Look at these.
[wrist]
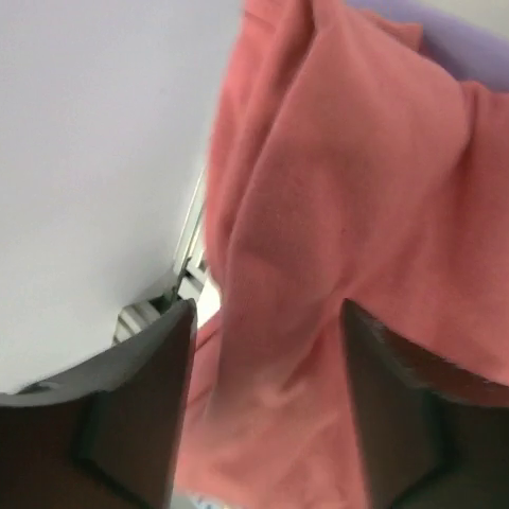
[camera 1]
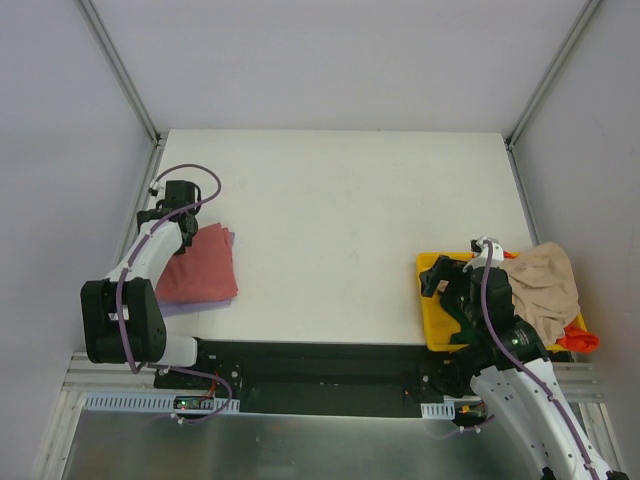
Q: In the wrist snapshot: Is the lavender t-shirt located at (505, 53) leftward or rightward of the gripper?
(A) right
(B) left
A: A
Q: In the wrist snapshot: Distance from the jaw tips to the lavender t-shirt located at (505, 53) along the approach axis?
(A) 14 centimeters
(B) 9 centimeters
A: B
